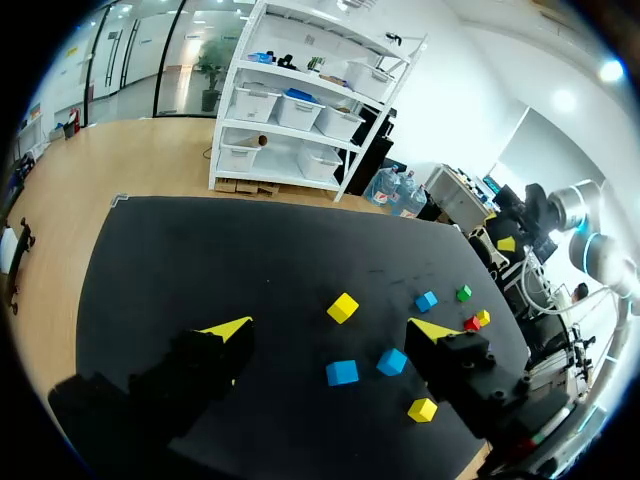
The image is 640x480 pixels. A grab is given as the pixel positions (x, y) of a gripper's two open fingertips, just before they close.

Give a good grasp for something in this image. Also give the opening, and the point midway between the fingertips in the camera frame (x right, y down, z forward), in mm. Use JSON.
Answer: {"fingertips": [[327, 299], [351, 321]], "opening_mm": 51, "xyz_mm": [16, 102, 312]}

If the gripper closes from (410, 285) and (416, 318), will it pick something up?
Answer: No

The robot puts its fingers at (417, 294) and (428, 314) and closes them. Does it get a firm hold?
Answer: Yes

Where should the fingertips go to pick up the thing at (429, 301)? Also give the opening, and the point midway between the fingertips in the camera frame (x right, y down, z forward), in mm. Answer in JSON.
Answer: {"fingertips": [[420, 289], [426, 320]], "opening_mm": 78, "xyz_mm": [199, 126, 400]}

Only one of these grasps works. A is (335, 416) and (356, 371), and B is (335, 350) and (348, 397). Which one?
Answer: B

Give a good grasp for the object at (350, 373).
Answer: [[336, 395], [339, 353]]

